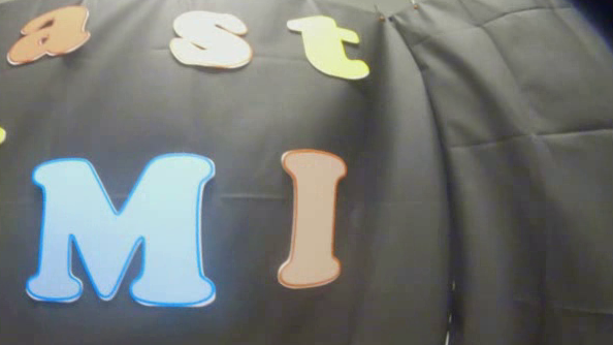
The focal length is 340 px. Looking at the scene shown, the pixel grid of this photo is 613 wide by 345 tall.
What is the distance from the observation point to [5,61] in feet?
1.692

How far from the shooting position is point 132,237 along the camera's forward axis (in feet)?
1.649

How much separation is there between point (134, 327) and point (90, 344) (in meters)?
0.094

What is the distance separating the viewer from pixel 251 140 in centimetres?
67.5

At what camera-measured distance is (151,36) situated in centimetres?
68.3

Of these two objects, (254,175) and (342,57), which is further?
(342,57)

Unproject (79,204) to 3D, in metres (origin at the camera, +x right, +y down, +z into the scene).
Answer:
(-0.391, 0.047, 0.482)

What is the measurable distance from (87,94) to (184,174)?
0.290 m

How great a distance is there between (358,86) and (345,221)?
423mm

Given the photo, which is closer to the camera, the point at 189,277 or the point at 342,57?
the point at 189,277

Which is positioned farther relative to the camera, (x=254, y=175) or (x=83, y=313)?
(x=254, y=175)

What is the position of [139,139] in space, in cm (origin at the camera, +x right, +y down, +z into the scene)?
(-30.7, -8.2, 57.6)

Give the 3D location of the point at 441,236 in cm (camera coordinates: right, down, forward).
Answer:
(35.5, 15.4, 79.9)

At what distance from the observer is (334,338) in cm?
64.7

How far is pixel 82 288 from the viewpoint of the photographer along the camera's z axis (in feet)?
1.430

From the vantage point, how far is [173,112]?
62.6cm

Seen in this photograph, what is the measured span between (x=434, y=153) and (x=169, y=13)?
793 millimetres

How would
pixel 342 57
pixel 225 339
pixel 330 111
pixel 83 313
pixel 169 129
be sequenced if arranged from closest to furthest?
pixel 83 313 → pixel 225 339 → pixel 169 129 → pixel 330 111 → pixel 342 57

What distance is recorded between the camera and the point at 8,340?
339mm

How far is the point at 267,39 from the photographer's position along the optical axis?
822 millimetres

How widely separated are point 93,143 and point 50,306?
0.363 m

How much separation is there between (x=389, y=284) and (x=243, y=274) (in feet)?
1.150

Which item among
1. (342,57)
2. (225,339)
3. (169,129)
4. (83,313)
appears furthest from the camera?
(342,57)
